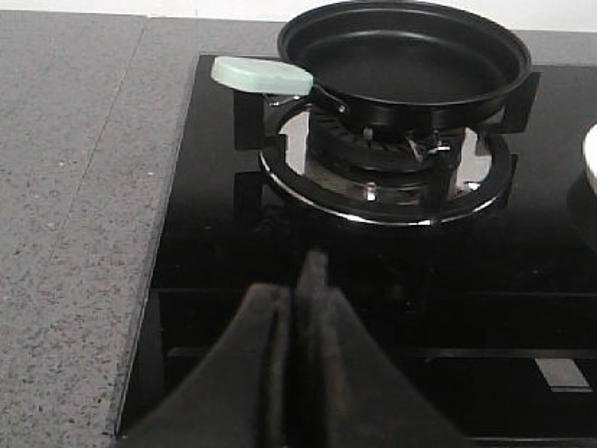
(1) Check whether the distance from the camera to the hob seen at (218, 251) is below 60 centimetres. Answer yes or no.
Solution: Yes
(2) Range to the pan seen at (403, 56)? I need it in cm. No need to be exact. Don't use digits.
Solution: Fifty-one centimetres
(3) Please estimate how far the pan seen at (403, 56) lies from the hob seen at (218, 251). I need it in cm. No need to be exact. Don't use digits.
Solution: Twenty-one centimetres
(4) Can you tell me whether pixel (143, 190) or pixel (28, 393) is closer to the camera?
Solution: Pixel (28, 393)
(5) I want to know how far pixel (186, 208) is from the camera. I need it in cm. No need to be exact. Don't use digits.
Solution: Forty-five centimetres
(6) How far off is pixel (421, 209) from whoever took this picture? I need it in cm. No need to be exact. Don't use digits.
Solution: Forty-four centimetres
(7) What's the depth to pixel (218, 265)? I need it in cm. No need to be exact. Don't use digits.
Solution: Forty-one centimetres
